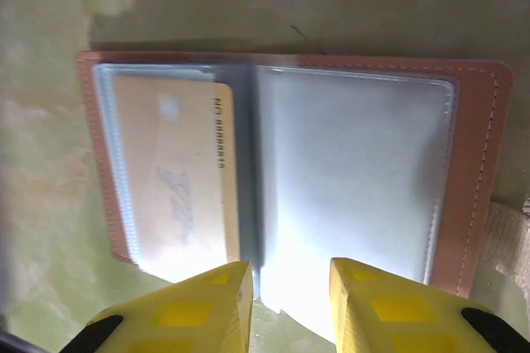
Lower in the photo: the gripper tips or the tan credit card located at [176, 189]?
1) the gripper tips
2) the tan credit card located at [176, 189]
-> 1) the gripper tips
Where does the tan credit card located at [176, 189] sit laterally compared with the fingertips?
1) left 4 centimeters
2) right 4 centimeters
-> 1) left 4 centimeters
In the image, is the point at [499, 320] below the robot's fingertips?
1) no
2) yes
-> 2) yes
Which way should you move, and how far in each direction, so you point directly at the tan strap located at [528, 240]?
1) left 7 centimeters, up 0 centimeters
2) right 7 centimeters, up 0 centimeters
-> 2) right 7 centimeters, up 0 centimeters
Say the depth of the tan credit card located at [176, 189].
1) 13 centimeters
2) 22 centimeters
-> 1) 13 centimeters
